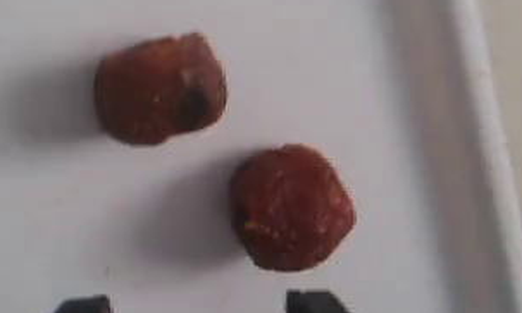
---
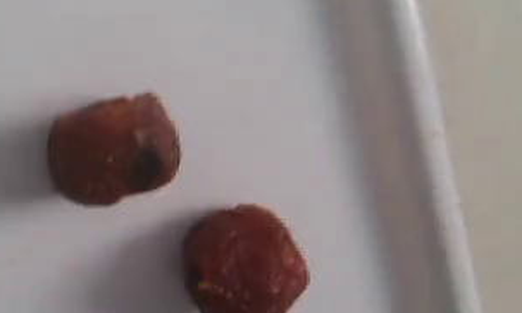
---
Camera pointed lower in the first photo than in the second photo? yes
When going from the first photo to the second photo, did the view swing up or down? up
